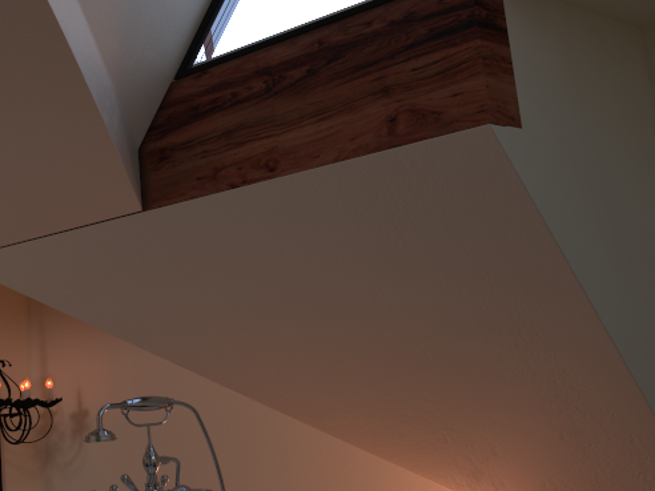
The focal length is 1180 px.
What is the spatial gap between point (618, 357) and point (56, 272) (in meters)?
1.85

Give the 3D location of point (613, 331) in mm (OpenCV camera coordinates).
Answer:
(668, 201, 2857)

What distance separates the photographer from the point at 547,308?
2.89 meters

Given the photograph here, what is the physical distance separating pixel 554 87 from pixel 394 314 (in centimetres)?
73

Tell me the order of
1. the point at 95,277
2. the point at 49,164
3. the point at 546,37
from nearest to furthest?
the point at 546,37, the point at 49,164, the point at 95,277

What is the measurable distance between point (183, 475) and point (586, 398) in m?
2.67

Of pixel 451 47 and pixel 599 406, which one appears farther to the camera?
pixel 599 406

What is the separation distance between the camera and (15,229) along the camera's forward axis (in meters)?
3.76

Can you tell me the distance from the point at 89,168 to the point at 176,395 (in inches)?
87.1

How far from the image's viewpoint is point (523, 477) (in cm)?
332

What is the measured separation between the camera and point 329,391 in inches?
138

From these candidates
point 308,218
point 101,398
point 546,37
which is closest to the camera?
point 546,37

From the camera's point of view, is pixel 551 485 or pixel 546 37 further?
pixel 551 485

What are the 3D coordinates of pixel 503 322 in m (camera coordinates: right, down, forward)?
(0.43, 0.19, 2.99)

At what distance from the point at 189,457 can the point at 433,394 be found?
2210 mm

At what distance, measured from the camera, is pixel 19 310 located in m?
6.07

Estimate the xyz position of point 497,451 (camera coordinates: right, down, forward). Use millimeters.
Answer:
(459, 561, 3302)

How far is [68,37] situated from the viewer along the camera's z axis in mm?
2781

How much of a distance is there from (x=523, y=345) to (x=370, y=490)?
1.73 m

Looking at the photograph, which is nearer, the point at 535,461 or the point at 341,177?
the point at 341,177

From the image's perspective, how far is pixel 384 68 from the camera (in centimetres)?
285

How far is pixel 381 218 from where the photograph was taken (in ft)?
9.75

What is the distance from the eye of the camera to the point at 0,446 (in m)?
5.84
